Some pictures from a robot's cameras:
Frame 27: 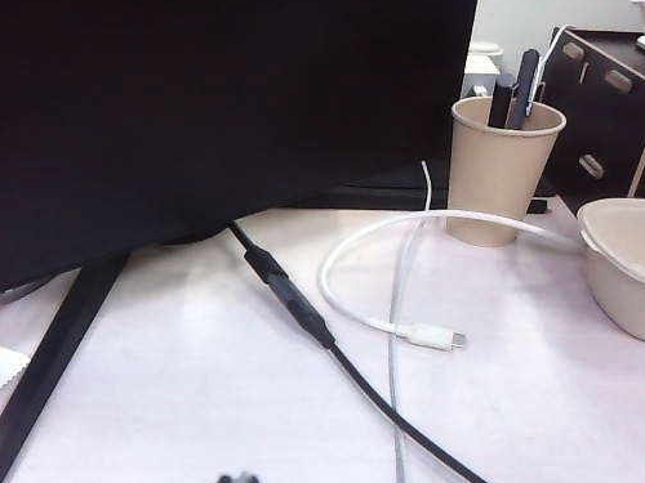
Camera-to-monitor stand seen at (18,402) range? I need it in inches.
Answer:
11.2 inches, roughly.
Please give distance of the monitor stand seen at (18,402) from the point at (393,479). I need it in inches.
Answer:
~7.3 inches
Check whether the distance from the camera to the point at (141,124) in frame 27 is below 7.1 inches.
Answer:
No
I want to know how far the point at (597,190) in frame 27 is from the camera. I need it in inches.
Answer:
Depth: 17.8 inches.
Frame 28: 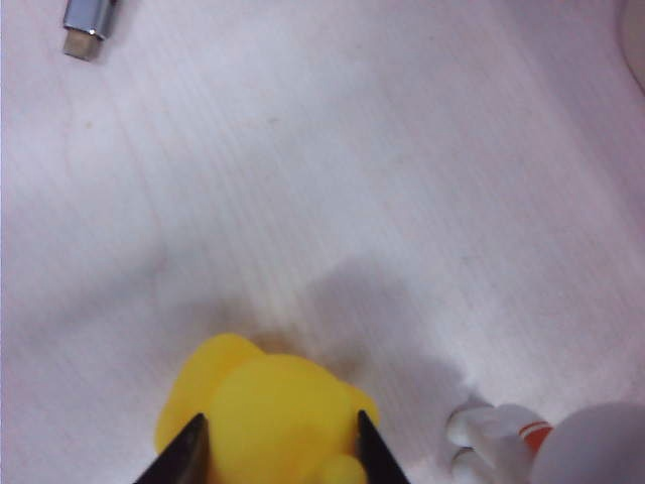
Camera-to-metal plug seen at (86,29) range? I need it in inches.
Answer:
The camera is 5.1 inches from the metal plug seen at (86,29).
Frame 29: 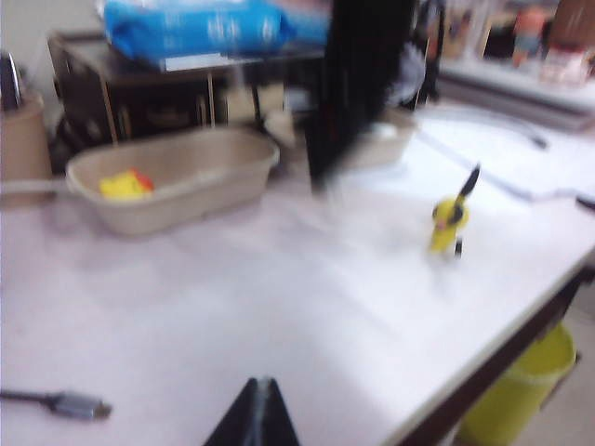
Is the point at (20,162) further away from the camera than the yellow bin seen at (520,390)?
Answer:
No
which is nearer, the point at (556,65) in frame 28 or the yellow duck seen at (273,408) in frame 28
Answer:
The yellow duck seen at (273,408) in frame 28 is the nearer one.
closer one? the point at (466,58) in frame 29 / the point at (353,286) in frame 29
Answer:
The point at (353,286) in frame 29 is the nearer one.
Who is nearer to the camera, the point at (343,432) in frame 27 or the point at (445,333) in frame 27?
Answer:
Pretty sure it's the point at (343,432) in frame 27.
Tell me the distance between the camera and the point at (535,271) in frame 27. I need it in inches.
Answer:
Looks like 16.4 inches.
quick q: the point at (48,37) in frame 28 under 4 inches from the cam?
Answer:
No
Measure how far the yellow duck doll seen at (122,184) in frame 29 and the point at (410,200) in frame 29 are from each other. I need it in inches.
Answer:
Somewhere around 11.2 inches.
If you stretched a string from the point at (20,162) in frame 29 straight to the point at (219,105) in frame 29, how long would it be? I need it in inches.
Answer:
Roughly 7.9 inches.
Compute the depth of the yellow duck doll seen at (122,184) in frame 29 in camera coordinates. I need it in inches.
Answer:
Around 14.3 inches.
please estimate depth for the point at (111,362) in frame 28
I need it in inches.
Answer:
It's about 5.2 inches away.
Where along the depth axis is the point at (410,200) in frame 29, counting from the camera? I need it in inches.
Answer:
It's about 17.8 inches away.
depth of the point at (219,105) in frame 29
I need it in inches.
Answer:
The point at (219,105) in frame 29 sits about 18.8 inches away.
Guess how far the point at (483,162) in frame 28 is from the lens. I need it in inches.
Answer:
The camera is 5.8 inches from the point at (483,162) in frame 28.
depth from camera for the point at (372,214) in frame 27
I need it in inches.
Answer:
About 19.0 inches from the camera.
